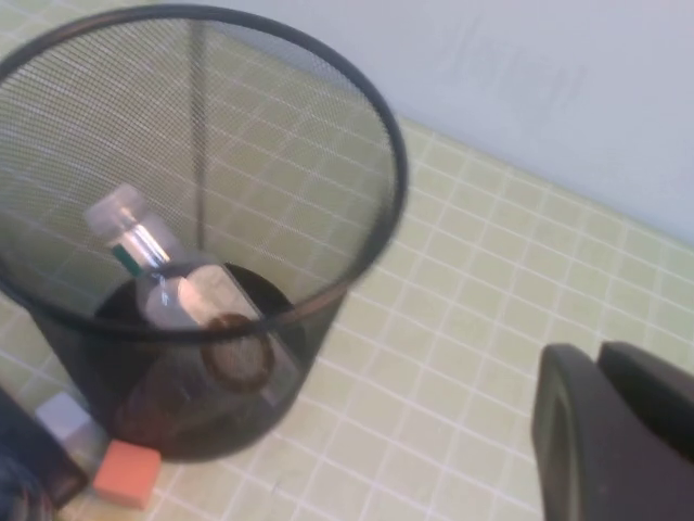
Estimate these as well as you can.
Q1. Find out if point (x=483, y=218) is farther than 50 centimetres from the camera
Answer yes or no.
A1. Yes

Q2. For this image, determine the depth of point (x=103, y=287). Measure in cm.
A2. 57.2 centimetres

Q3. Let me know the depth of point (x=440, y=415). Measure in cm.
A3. 58.8 centimetres

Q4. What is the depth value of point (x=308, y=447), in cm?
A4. 55.3 centimetres

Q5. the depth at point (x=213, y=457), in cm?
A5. 53.1 centimetres

